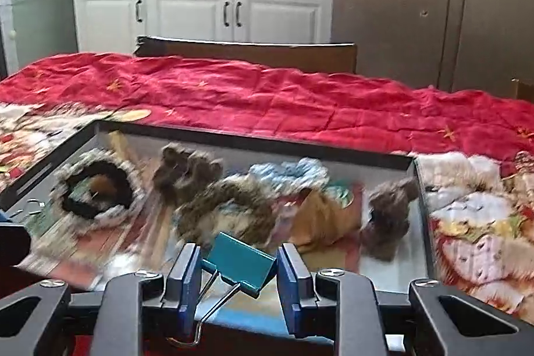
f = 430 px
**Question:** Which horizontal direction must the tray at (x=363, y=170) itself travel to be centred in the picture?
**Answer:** left

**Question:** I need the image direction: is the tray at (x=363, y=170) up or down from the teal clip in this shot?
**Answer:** up

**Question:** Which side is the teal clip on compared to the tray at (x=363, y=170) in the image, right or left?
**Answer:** left

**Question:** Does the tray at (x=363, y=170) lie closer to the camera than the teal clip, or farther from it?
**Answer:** farther

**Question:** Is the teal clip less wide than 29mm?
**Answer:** yes

